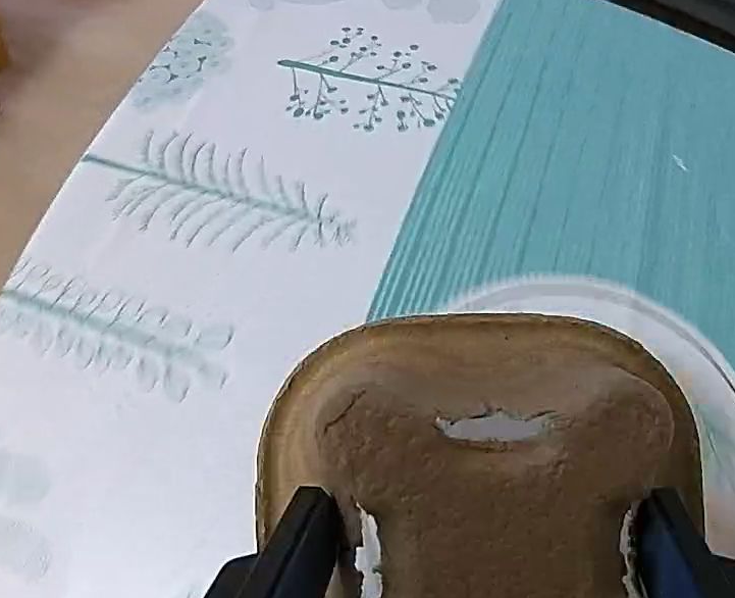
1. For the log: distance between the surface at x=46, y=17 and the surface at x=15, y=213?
Roughly 61.8 centimetres
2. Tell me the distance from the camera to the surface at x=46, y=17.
Roughly 132.8 centimetres
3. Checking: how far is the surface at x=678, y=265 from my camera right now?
Roughly 28.6 centimetres
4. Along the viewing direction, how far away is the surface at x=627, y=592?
Roughly 8.3 centimetres
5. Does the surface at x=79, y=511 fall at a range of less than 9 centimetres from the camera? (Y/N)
N
